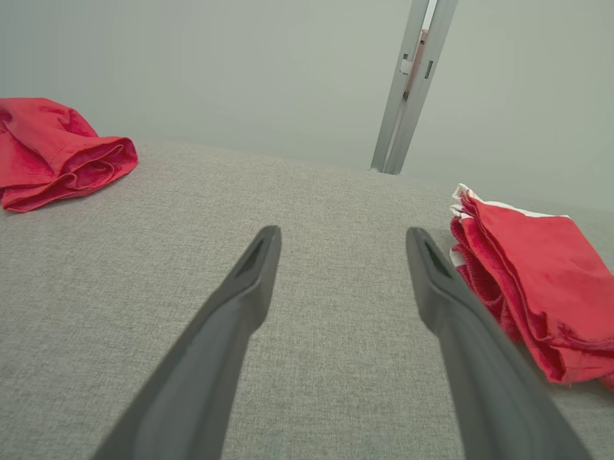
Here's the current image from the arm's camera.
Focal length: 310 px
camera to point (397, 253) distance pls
Approximately 0.285 m

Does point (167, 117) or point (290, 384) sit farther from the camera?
Point (167, 117)

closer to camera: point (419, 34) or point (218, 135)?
Point (419, 34)

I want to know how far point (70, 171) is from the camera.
Approximately 0.298 m

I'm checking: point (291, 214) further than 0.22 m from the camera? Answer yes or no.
Yes

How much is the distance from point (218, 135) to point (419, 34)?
Approximately 0.485 m

